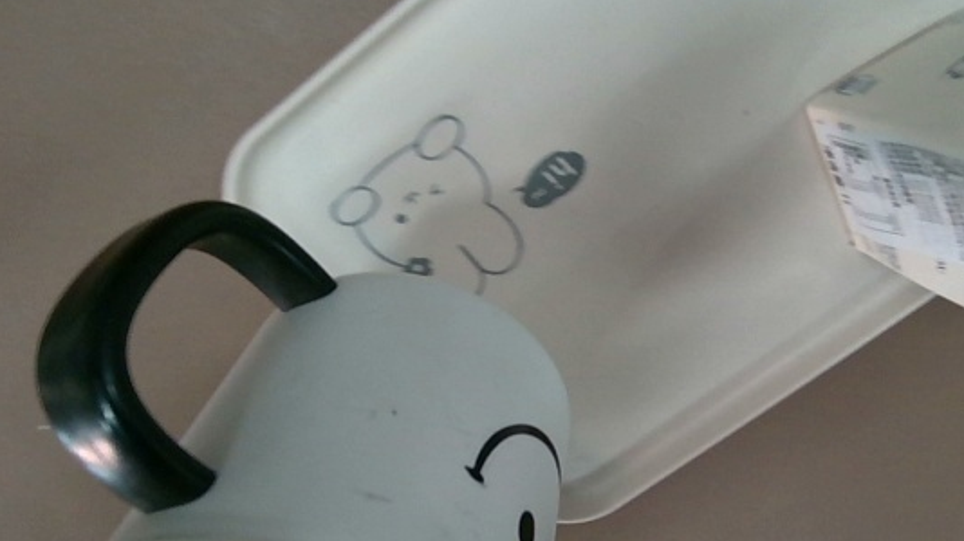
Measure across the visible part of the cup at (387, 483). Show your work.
Physical size ~ 8.9 cm
Edge pixels: (74, 453), (557, 500)
Size in the image = sqrt((557 - 74)**2 + (500 - 453)**2) = 485 px
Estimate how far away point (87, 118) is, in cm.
23.9
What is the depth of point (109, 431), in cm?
9.8
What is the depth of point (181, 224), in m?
0.118
